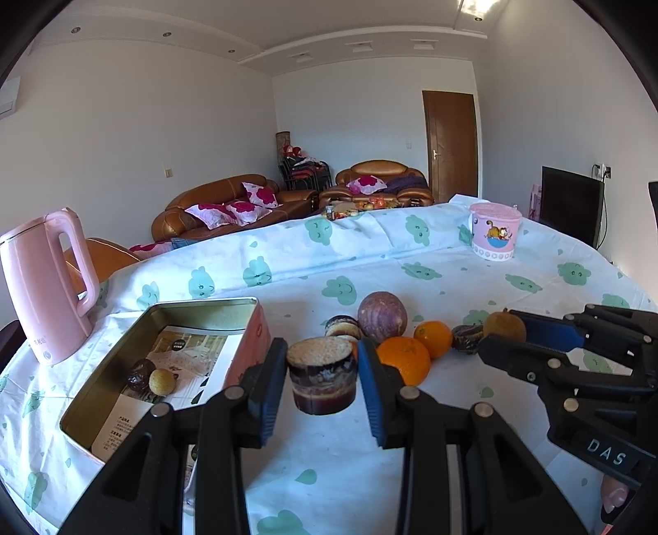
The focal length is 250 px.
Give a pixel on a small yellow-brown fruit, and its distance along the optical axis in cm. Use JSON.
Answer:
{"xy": [163, 382], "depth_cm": 17.8}

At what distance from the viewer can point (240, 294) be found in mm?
347

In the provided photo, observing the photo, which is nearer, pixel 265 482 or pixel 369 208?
pixel 265 482

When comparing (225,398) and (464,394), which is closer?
(225,398)

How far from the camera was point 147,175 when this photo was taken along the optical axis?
1888 mm

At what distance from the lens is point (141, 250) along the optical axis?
3.911 ft

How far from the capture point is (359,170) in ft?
11.627

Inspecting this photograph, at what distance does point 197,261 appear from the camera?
364mm

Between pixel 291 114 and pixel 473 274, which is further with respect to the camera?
pixel 291 114

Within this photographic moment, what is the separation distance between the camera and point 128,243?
5.908 feet

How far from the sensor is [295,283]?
14.07 inches

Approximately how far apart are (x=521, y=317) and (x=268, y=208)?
285.2 centimetres

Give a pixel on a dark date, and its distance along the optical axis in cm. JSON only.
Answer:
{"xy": [140, 373], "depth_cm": 18.1}

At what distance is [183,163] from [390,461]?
3038 millimetres

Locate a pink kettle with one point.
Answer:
(49,288)

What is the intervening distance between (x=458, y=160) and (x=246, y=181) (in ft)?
10.890

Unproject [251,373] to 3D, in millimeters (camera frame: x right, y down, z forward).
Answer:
(-28, 37, 93)

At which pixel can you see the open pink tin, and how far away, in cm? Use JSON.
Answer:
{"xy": [198, 305], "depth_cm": 25.5}

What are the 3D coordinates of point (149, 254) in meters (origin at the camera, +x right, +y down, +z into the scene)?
(-0.946, -0.149, 1.137)

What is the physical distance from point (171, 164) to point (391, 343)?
9.422 feet

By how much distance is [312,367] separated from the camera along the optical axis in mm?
104
